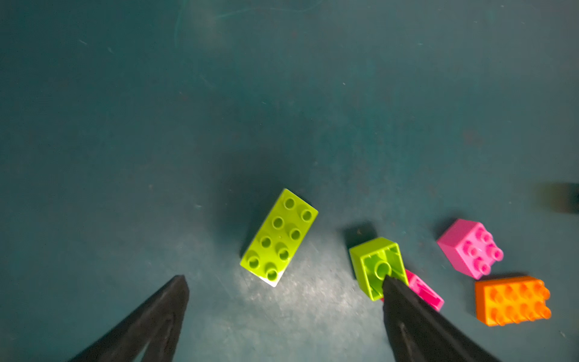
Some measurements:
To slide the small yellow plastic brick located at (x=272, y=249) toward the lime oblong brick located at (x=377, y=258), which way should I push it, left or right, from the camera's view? right
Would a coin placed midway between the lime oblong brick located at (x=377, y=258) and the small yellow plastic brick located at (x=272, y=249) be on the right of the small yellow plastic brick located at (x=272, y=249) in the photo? yes
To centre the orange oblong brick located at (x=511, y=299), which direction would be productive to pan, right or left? right
